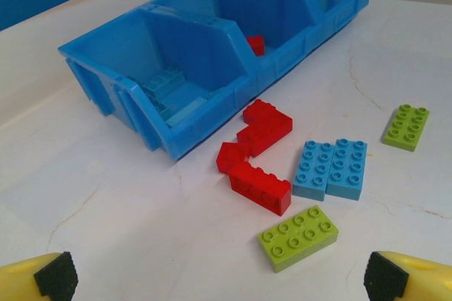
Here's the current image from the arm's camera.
Input: If the arm was aimed at the lime green lego at pixel [404, 131] but stopped at the lime green plastic brick at pixel [303, 234], on which side of its target did it miss, right or left?
Output: Left.
Input: If the lime green plastic brick at pixel [303, 234] were nudged away from the picture's centre line, which way would it travel, left or right?
Output: Right.
